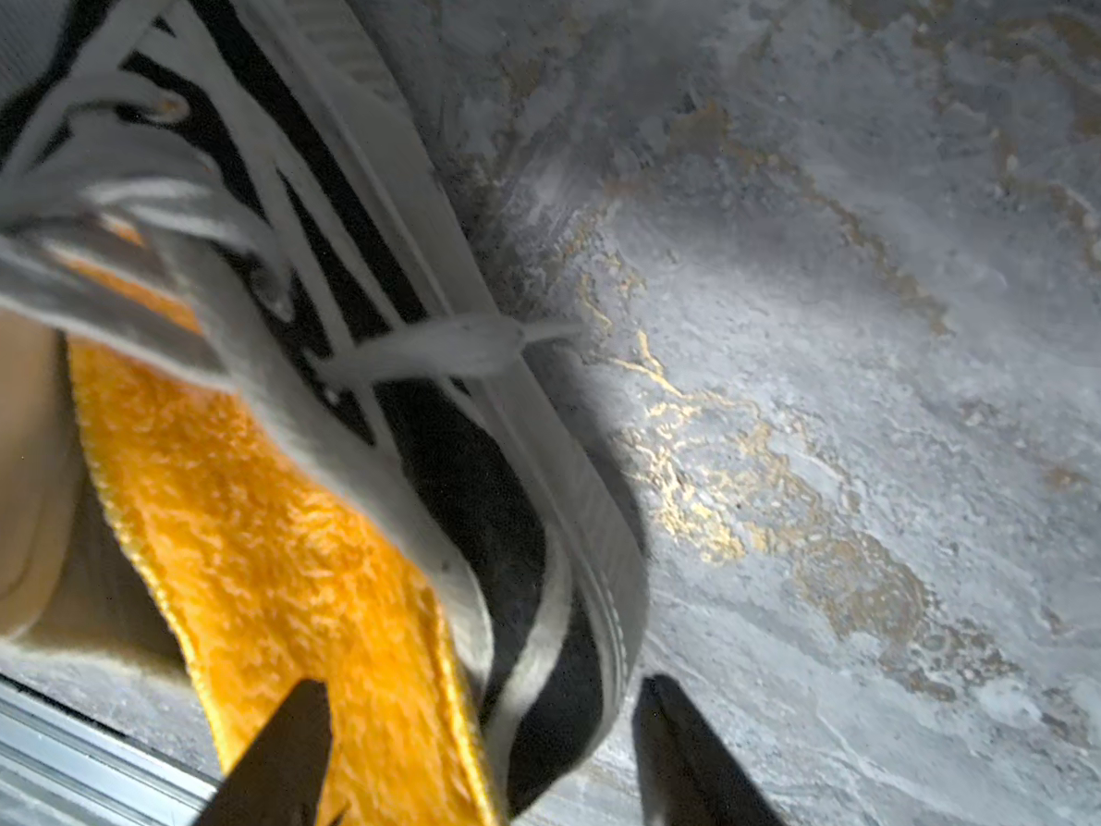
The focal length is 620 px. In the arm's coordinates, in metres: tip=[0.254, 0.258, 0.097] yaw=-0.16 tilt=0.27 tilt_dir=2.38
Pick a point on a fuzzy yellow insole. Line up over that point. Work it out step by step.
Fuzzy yellow insole: at (247, 591)
Going straight down, the gripper lands at: (562, 450)
Gap right in the picture ≈ -0.054 m
Gap up in the picture ≈ -0.001 m
Picture right, in the arm's axes = (cos(yaw), sin(yaw)) = (cos(-0.16), sin(-0.16)) = (0.987, -0.159)
Picture up, in the arm's axes = (-sin(yaw), cos(yaw)) = (0.159, 0.987)
Move = gap right × picture right + gap up × picture up = -0.054 × (0.987, -0.159) + (-0.001) × (0.159, 0.987) = (-0.053, 0.008) m
Goal = tip + move = (0.254, 0.258) + (-0.053, 0.008) = (0.201, 0.266) m
Length of the move = √((-0.053)² + 0.008²) = 0.054 m
Lined up to begin with (within 0.02 m)? 0.054 ≥ 0.02, so no
